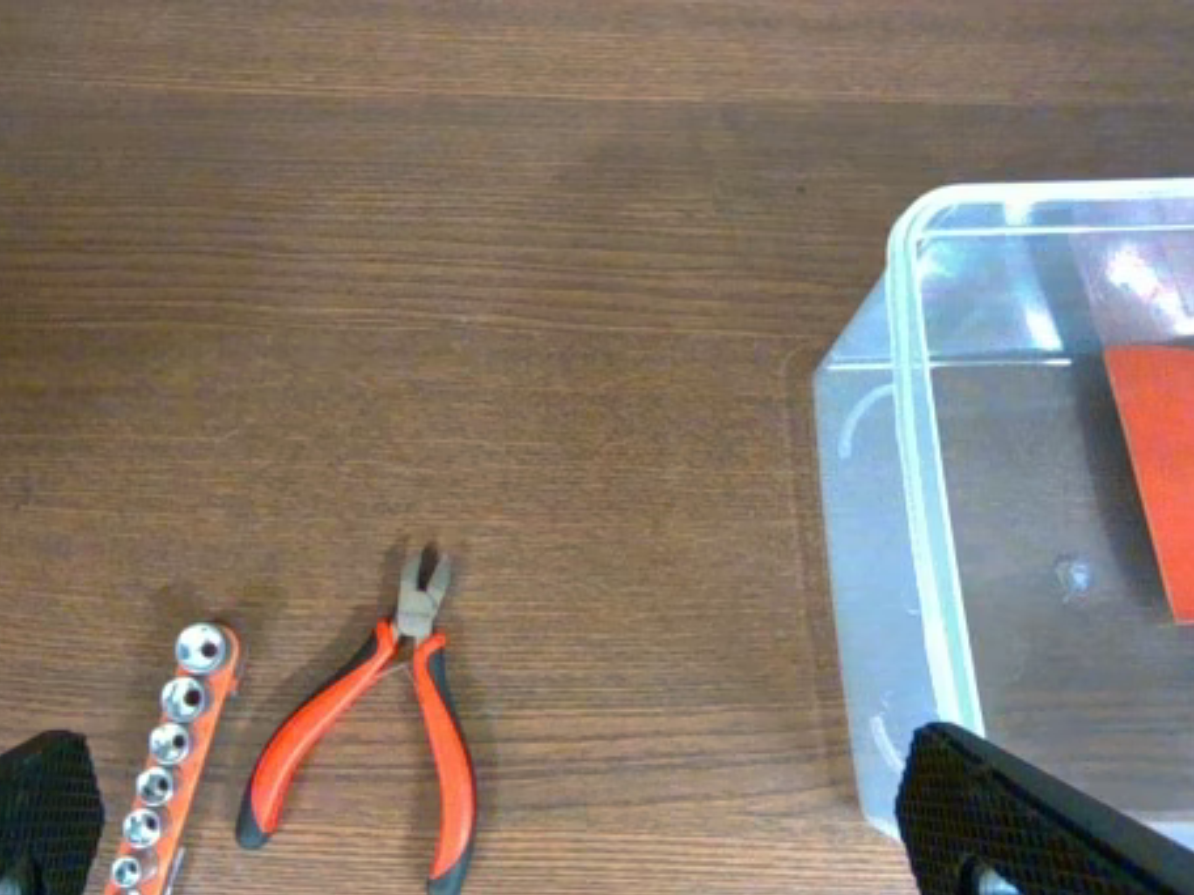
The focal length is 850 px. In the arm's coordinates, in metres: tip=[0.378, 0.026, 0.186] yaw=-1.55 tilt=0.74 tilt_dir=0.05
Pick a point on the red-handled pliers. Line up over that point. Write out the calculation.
Red-handled pliers: at (401, 629)
Spot straight below the gripper: (514, 740)
Gap right in the picture ~ -0.037 m
Gap up in the picture ~ 0.035 m
Picture right, in the arm's axes = (cos(yaw), sin(yaw)) = (cos(-1.55), sin(-1.55)) = (0.021, -1.000)
Picture up, in the arm's axes = (-sin(yaw), cos(yaw)) = (1.000, 0.021)
Move = gap right * picture right + gap up * picture up = -0.037 * (0.021, -1.000) + 0.035 * (1.000, 0.021) = (0.034, 0.038) m
Target = tip + move = (0.378, 0.026) + (0.034, 0.038) = (0.412, 0.064) m
Length of the move = sqrt(0.034**2 + 0.038**2) = 0.051 m
Already lined up (within 0.02 m)? 0.051 >= 0.02, so no
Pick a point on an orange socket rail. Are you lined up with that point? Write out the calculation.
Orange socket rail: at (145, 867)
Spot straight below the gripper: (514, 740)
Gap right in the picture ~ -0.114 m
Gap up in the picture ~ -0.040 m
Picture right, in the arm's axes = (cos(yaw), sin(yaw)) = (cos(-1.55), sin(-1.55)) = (0.021, -1.000)
Picture up, in the arm's axes = (-sin(yaw), cos(yaw)) = (1.000, 0.021)
Move = gap right * picture right + gap up * picture up = -0.114 * (0.021, -1.000) + (-0.040) * (1.000, 0.021) = (-0.042, 0.113) m
Target = tip + move = (0.378, 0.026) + (-0.042, 0.113) = (0.336, 0.139) m
Length of the move = sqrt((-0.042)**2 + 0.113**2) = 0.121 m
Lined up (within 0.02 m)? 0.121 >= 0.02, so no
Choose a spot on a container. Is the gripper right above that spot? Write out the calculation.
Container: at (1012, 639)
Spot straight below the gripper: (514, 740)
Gap right in the picture ~ 0.170 m
Gap up in the picture ~ 0.034 m
Picture right, in the arm's axes = (cos(yaw), sin(yaw)) = (cos(-1.55), sin(-1.55)) = (0.021, -1.000)
Picture up, in the arm's axes = (-sin(yaw), cos(yaw)) = (1.000, 0.021)
Move = gap right * picture right + gap up * picture up = 0.170 * (0.021, -1.000) + 0.034 * (1.000, 0.021) = (0.038, -0.169) m
Target = tip + move = (0.378, 0.026) + (0.038, -0.169) = (0.416, -0.143) m
Length of the move = sqrt(0.038**2 + (-0.169)**2) = 0.173 m
Lined up (within 0.02 m)? 0.173 >= 0.02, so no
